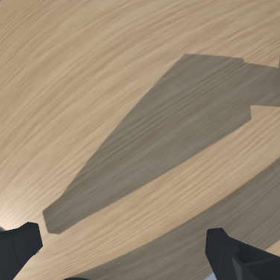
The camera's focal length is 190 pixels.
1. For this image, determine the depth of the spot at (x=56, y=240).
114 millimetres
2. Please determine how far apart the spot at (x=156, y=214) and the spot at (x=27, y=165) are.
89 millimetres
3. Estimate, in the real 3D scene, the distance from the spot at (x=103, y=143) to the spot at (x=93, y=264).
85 millimetres
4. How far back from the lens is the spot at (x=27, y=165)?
113 millimetres
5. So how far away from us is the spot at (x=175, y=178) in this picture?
107 millimetres
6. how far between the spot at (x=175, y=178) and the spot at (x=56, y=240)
92 millimetres
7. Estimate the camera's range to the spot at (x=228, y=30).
102 millimetres
